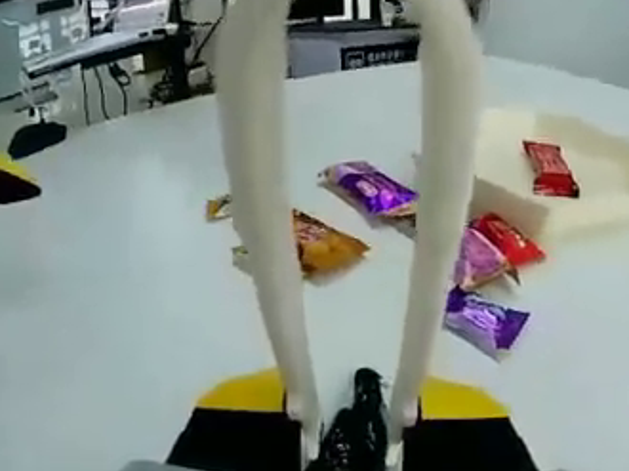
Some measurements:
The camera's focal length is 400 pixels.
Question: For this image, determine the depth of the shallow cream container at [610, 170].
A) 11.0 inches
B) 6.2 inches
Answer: A) 11.0 inches

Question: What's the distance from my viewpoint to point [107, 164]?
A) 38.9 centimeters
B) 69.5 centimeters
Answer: A) 38.9 centimeters

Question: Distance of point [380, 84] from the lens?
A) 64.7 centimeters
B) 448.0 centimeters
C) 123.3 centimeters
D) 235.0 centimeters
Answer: A) 64.7 centimeters

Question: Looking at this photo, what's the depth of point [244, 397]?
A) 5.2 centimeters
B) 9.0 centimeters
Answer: B) 9.0 centimeters

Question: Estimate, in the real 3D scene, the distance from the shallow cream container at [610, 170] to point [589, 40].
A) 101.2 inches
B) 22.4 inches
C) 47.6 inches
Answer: A) 101.2 inches

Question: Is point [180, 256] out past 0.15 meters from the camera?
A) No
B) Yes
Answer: B) Yes

